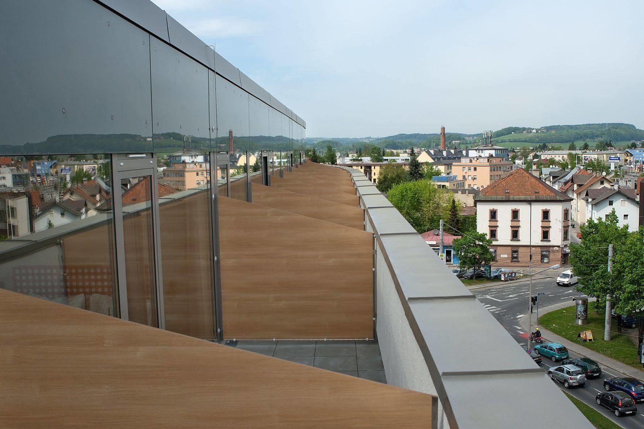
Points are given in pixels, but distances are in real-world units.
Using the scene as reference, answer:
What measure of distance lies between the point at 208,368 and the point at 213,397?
118mm

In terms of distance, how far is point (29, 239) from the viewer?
2.30 meters

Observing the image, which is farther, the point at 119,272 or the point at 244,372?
the point at 119,272

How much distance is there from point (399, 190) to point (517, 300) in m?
30.0

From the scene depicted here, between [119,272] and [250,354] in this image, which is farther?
[119,272]

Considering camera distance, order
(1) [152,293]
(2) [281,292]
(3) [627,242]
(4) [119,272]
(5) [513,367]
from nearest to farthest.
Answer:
(5) [513,367] < (4) [119,272] < (1) [152,293] < (2) [281,292] < (3) [627,242]

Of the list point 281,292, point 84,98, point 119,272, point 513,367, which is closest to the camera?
point 513,367

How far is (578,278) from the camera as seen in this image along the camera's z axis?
32.1 meters

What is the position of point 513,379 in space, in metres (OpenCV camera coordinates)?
(0.64, 0.55, 1.82)

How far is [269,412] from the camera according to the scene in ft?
7.14

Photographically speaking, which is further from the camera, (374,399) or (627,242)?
(627,242)

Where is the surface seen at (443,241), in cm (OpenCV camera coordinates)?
(1010, 227, 4548)

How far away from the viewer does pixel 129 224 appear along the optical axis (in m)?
3.24

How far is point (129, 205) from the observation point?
322 centimetres

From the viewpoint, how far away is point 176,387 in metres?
2.20

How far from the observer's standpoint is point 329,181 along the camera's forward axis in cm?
1331

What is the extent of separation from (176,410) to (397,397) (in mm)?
872

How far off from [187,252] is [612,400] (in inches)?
857

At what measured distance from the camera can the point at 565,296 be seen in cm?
3796

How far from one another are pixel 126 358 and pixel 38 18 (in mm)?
1383

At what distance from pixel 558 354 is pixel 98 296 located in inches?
1042

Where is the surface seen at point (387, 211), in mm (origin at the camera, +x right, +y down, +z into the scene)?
(762, -38, 6313)
